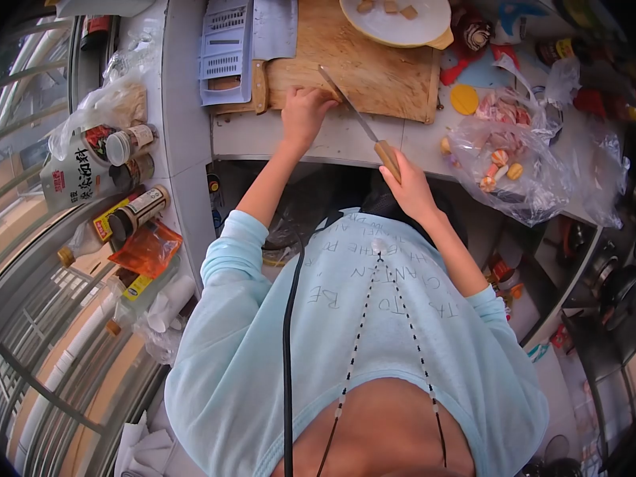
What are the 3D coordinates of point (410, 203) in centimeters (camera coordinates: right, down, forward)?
(14.4, -5.5, 36.0)

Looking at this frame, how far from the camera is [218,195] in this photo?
0.805 m

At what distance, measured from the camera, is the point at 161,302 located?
42.4 cm

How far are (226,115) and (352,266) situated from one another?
0.437 metres

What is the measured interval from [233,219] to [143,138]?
0.776 feet

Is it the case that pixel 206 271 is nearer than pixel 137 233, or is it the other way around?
pixel 206 271

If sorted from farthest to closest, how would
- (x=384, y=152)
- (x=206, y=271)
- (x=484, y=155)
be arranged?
(x=484, y=155) → (x=384, y=152) → (x=206, y=271)

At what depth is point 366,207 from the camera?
1.496ft

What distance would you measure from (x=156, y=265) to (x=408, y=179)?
514mm

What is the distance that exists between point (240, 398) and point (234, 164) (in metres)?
0.763

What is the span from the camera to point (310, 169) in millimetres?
988

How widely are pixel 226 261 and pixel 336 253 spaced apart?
0.140 m

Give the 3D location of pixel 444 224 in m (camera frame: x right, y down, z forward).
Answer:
(0.196, -0.022, 0.343)

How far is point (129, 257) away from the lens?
16.27 inches

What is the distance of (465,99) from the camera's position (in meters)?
0.372

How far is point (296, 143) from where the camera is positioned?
1.220ft

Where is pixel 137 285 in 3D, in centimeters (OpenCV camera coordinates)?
(-36.5, 9.2, 38.6)

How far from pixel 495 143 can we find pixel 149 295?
800 mm

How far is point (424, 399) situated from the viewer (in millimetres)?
162

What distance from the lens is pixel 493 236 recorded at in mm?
1173

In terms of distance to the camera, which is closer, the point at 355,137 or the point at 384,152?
the point at 384,152

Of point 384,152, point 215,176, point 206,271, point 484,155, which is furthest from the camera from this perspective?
point 215,176
